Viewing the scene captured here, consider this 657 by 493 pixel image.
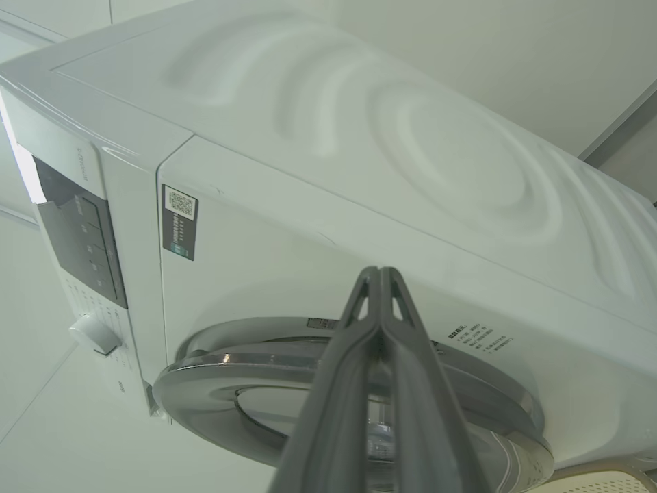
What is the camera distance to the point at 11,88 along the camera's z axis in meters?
0.207

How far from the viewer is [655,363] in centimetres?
24.3

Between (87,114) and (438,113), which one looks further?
(438,113)

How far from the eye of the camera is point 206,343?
0.316 metres

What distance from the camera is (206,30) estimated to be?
13.37 inches

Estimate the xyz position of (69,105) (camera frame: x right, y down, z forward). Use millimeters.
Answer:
(-147, -80, 209)

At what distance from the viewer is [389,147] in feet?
1.058

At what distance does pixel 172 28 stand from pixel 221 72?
0.071m

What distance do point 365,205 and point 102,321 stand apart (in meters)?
0.324

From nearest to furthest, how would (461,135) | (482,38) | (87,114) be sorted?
1. (87,114)
2. (461,135)
3. (482,38)

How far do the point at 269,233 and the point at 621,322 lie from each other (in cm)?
31.4

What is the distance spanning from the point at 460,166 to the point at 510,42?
1.480ft

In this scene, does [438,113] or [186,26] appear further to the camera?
[438,113]

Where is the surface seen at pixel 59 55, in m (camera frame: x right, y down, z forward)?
(-0.173, -0.123, 0.238)

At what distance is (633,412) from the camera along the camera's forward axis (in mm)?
270

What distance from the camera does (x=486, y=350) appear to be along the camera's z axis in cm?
26.2

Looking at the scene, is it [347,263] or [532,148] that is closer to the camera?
[347,263]

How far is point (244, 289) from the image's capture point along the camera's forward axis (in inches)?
10.55

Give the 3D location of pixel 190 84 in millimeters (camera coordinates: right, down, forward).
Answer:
(-101, -119, 267)

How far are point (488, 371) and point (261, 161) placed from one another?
245mm

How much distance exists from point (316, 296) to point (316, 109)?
17.2 cm

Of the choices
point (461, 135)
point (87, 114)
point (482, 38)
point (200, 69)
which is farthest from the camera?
point (482, 38)

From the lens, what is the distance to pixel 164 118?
0.230 m
